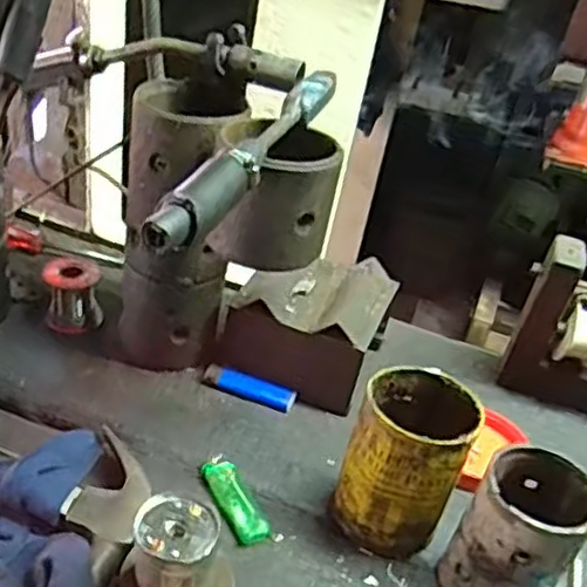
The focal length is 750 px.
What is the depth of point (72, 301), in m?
0.684
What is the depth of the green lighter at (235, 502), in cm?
55.2
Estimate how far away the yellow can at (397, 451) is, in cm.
52.3
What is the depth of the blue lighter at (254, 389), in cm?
65.0
